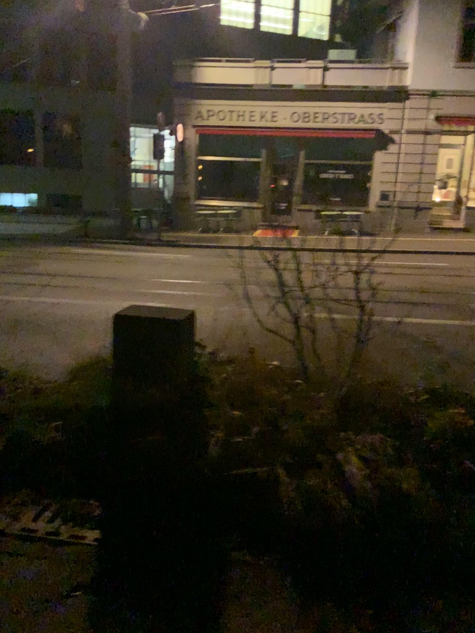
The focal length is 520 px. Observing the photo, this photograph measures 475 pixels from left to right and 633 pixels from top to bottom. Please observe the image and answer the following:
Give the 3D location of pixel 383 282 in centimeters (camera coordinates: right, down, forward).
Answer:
(88, -17, 315)

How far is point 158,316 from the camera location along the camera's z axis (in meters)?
2.95

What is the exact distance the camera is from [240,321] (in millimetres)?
2967

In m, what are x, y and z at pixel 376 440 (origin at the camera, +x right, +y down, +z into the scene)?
(0.69, 0.64, 2.57)

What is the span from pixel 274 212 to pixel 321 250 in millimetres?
519

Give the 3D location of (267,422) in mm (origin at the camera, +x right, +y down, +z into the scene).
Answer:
(163, 601, 2777)

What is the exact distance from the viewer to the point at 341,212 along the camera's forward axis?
3.00m

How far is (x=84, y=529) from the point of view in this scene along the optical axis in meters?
2.27

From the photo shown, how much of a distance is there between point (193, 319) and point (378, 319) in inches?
41.6

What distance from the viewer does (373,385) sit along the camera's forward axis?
2.98 m

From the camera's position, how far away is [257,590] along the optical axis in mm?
1982

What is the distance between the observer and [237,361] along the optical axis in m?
3.16

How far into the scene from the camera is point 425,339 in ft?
9.81

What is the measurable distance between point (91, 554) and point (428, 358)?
201 centimetres

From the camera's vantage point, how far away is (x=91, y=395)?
3.00 meters
